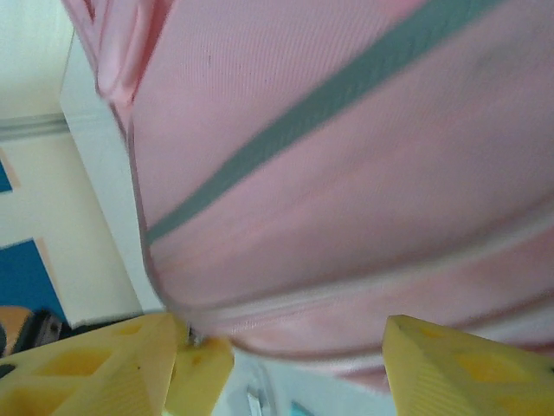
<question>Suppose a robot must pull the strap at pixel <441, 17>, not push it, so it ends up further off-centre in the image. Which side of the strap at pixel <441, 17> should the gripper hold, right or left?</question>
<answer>right</answer>
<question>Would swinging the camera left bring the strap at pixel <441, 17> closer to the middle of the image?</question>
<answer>no</answer>
